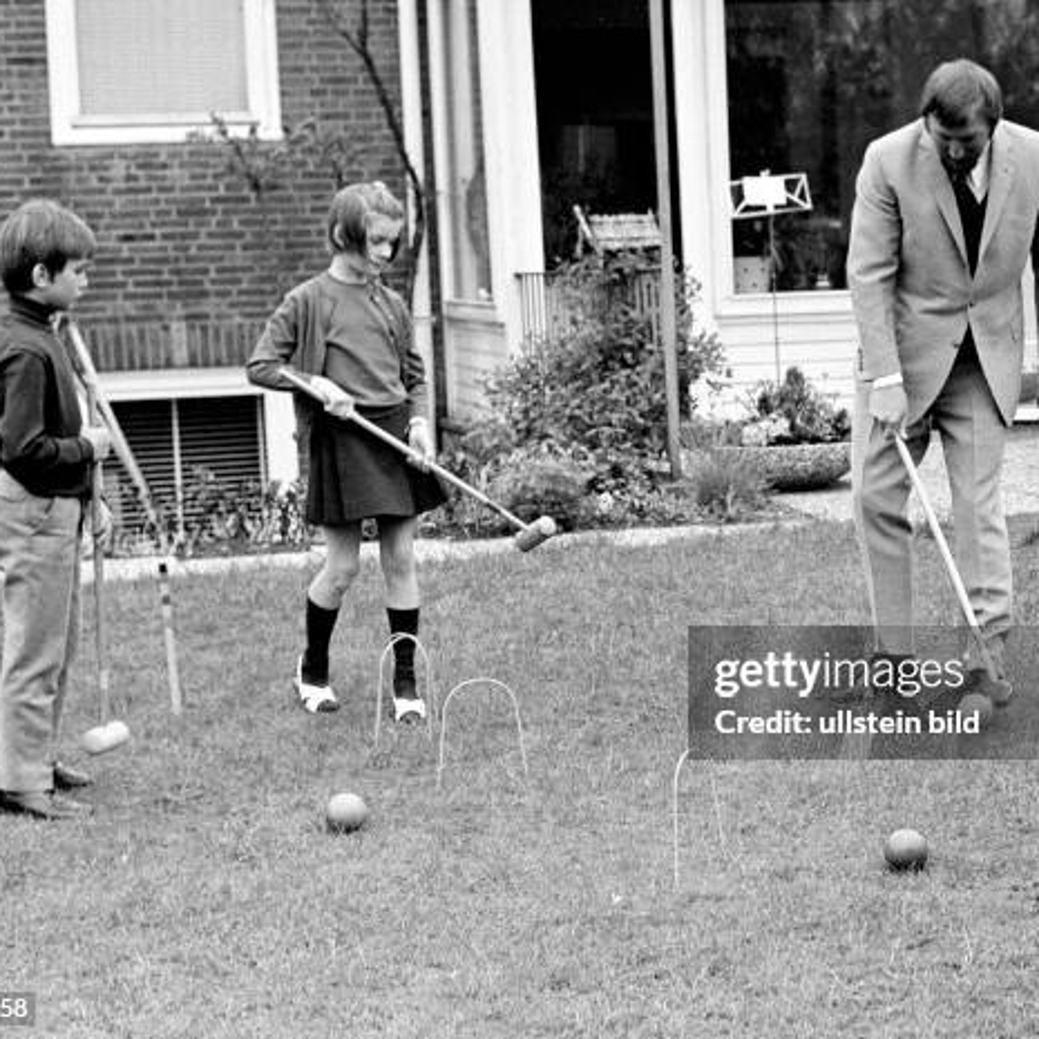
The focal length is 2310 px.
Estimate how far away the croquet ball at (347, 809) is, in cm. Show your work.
Opposite edges: (324, 812), (370, 813)
True size ≈ 11.5 cm
Size in the image = sqrt((370 - 324)^2 + (813 - 812)^2) = 46 px
Depth = focal length * true size / size in the image = 2310 * 11.5 / 46 = 577.5 cm
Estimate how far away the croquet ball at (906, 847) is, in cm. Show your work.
Opposite edges: (883, 849), (929, 849)
True size ≈ 10.6 cm
Size in the image = 929 - 883 = 46 px
Depth = focal length * true size / size in the image = 2310 * 10.6 / 46 = 532.3 cm
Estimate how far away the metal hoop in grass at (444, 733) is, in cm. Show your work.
Opposite edges: (503, 680), (438, 786)
True size ≈ 33.9 cm
Size in the image = sqrt((503 - 438)^2 + (786 - 680)^2) = 124 px
Depth = focal length * true size / size in the image = 2310 * 33.9 / 124 = 631.5 cm
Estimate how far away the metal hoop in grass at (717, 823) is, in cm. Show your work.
Opposite edges: (677, 757), (680, 886)
True size ≈ 31.7 cm
Size in the image = sqrt((680 - 677)^2 + (886 - 757)^2) = 129 px
Depth = focal length * true size / size in the image = 2310 * 31.7 / 129 = 567.7 cm
